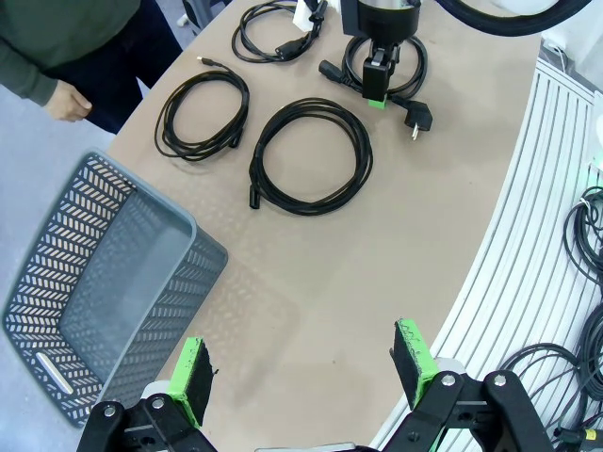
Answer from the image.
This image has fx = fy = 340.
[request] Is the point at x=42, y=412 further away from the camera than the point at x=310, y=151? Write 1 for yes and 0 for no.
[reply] 1
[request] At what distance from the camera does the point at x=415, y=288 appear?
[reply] 410 mm
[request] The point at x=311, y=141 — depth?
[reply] 466 mm
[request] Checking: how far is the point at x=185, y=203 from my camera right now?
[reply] 467 mm
